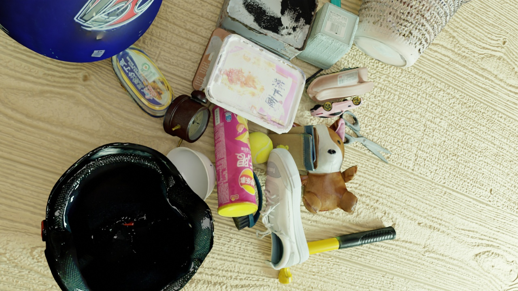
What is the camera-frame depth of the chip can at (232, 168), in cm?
69.5
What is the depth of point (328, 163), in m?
0.718
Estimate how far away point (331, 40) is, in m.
0.727
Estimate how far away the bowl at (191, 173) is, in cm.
71.3
